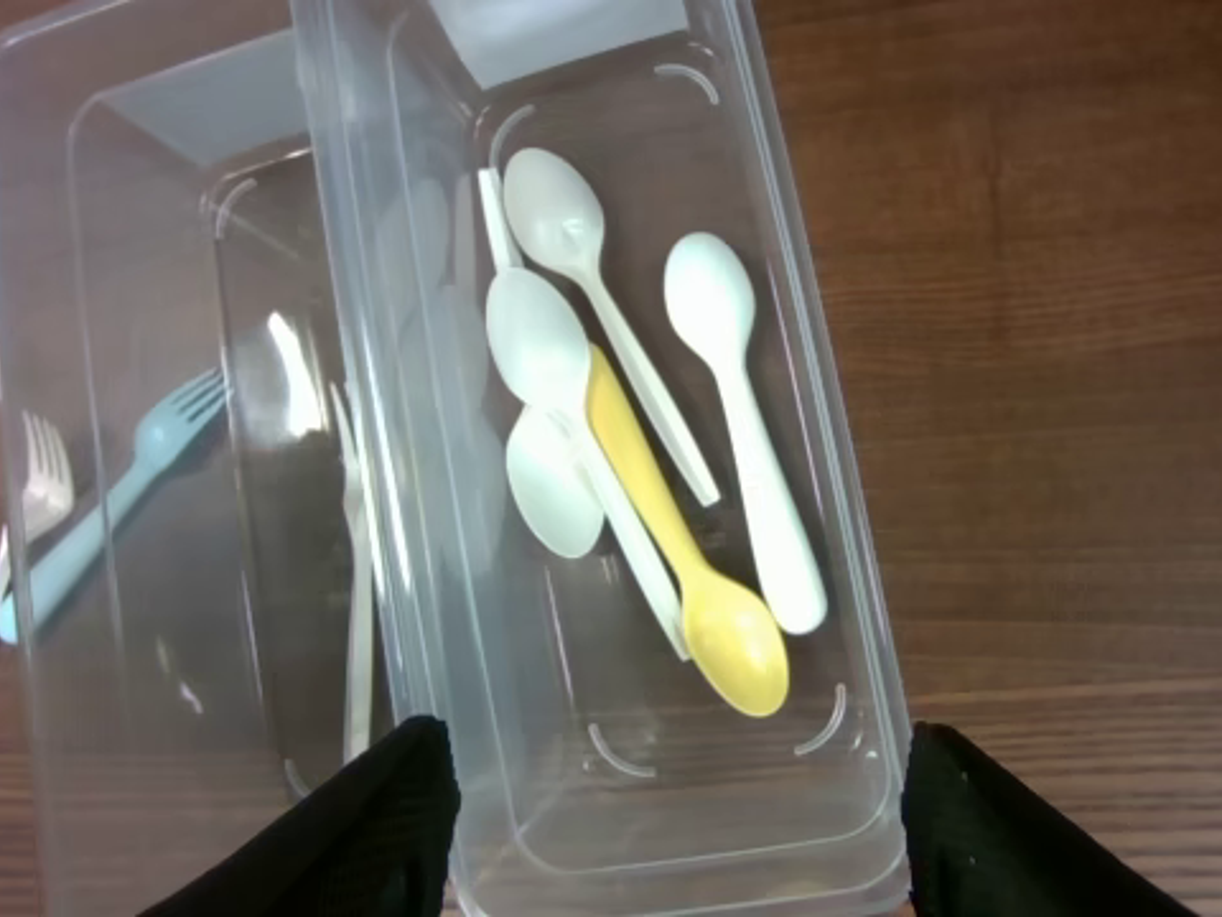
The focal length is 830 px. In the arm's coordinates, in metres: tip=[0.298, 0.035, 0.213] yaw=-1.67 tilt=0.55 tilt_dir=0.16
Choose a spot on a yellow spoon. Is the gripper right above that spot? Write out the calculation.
Yellow spoon: pixel (731, 635)
Going straight down, the gripper lands at: (768, 610)
Gap right in the image ≈ -0.013 m
Gap up in the image ≈ -0.008 m
Image right, in the arm's axes = (cos(yaw), sin(yaw)) = (cos(-1.67), sin(-1.67)) = (-0.099, -0.995)
Image up, in the arm's axes = (-sin(yaw), cos(yaw)) = (0.995, -0.099)
Move = gap right × image right + gap up × image up = -0.013 × (-0.099, -0.995) + (-0.008) × (0.995, -0.099) = (-0.007, 0.014) m
Target = tip + move = (0.298, 0.035) + (-0.007, 0.014) = (0.291, 0.049) m
Length of the move = √((-0.007)² + 0.014²) = 0.016 m
Lined up (within 0.02 m)? 0.016 < 0.02, so yes
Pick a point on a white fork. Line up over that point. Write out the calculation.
White fork: pixel (49, 492)
Going straight down, the gripper lands at: (768, 610)
Gap right in the image ≈ -0.331 m
Gap up in the image ≈ 0.045 m
Image right, in the arm's axes = (cos(yaw), sin(yaw)) = (cos(-1.67), sin(-1.67)) = (-0.099, -0.995)
Image up, in the arm's axes = (-sin(yaw), cos(yaw)) = (0.995, -0.099)
Move = gap right × image right + gap up × image up = -0.331 × (-0.099, -0.995) + 0.045 × (0.995, -0.099) = (0.078, 0.325) m
Target = tip + move = (0.298, 0.035) + (0.078, 0.325) = (0.376, 0.360) m
Length of the move = √(0.078² + 0.325²) = 0.334 m
Lined up before moving (within 0.02 m)? 0.334 ≥ 0.02, so no
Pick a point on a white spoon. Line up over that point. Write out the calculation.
White spoon: pixel (703, 281)
Going straight down, the gripper lands at: (768, 610)
Gap right in the image ≈ -0.023 m
Gap up in the image ≈ 0.122 m
Image right, in the arm's axes = (cos(yaw), sin(yaw)) = (cos(-1.67), sin(-1.67)) = (-0.099, -0.995)
Image up, in the arm's axes = (-sin(yaw), cos(yaw)) = (0.995, -0.099)
Move = gap right × image right + gap up × image up = -0.023 × (-0.099, -0.995) + 0.122 × (0.995, -0.099) = (0.124, 0.011) m
Target = tip + move = (0.298, 0.035) + (0.124, 0.011) = (0.422, 0.046) m
Length of the move = √(0.124² + 0.011²) = 0.124 m
Lined up before moving (within 0.02 m)? 0.124 ≥ 0.02, so no
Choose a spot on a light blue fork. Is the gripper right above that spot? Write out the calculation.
Light blue fork: pixel (179, 419)
Going straight down, the gripper lands at: (768, 610)
Gap right in the image ≈ -0.264 m
Gap up in the image ≈ 0.078 m
Image right, in the arm's axes = (cos(yaw), sin(yaw)) = (cos(-1.67), sin(-1.67)) = (-0.099, -0.995)
Image up, in the arm's axes = (-sin(yaw), cos(yaw)) = (0.995, -0.099)
Move = gap right × image right + gap up × image up = -0.264 × (-0.099, -0.995) + 0.078 × (0.995, -0.099) = (0.104, 0.255) m
Target = tip + move = (0.298, 0.035) + (0.104, 0.255) = (0.402, 0.290) m
Length of the move = √(0.104² + 0.255²) = 0.275 m
Lined up (within 0.02 m)? 0.275 ≥ 0.02, so no
